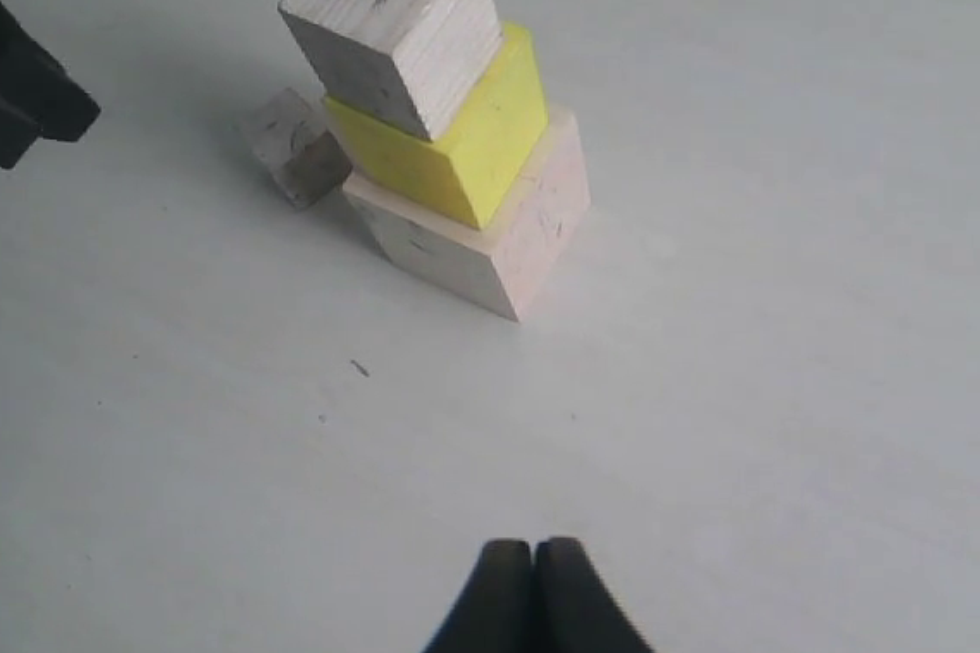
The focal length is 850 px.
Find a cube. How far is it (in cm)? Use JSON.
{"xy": [400, 54], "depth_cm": 27.3}
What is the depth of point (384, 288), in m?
0.456
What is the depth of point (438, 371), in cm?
43.5
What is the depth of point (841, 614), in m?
0.363
